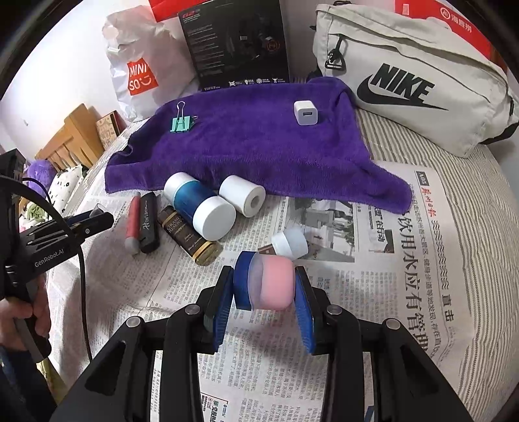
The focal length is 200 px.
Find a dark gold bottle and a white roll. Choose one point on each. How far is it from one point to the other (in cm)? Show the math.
Dark gold bottle: pixel (204, 251), depth: about 15.8 cm
White roll: pixel (244, 194), depth: about 16.2 cm
Offset in the image plane: about 5.7 cm
Depth offset = 16.2 - 15.8 = 0.4 cm
Total distance = sqrt(offset in the image plane^2 + depth offset^2) = sqrt(5.7^2 + 0.4^2) = 5.7 cm
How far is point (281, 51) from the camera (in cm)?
28.6
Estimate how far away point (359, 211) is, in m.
0.17
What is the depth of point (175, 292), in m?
0.15
